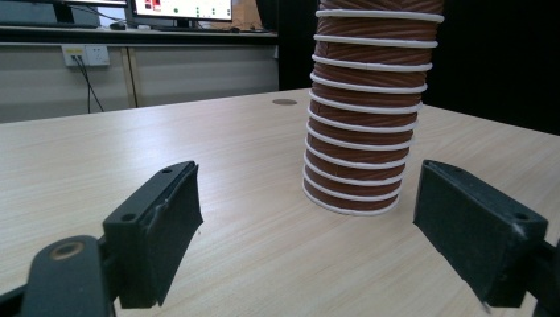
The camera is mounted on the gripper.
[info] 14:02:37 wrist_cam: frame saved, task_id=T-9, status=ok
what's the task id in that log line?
T-9
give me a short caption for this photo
gripper approaching a brown, white-ringed cylinder
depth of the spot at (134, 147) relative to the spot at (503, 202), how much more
26.0 cm
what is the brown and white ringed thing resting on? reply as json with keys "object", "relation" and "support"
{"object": "brown cylinder with white rings", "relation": "on", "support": "light wood table"}
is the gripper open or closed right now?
The gripper is open.
